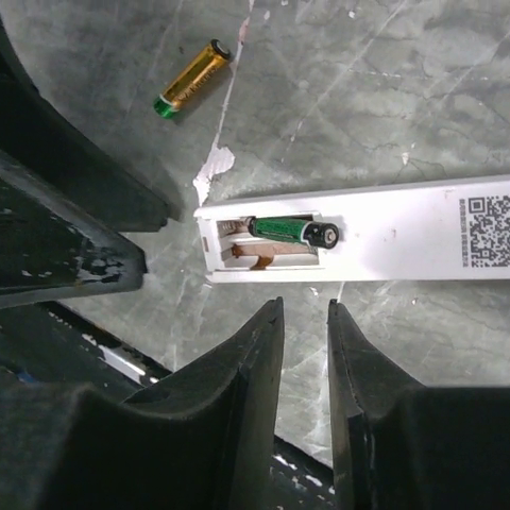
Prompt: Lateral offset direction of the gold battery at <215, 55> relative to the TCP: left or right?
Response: left

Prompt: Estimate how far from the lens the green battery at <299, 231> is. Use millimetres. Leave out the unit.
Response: 179

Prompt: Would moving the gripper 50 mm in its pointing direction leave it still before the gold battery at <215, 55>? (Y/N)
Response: Y.

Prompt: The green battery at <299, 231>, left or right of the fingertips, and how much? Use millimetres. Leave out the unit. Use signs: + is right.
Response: -3

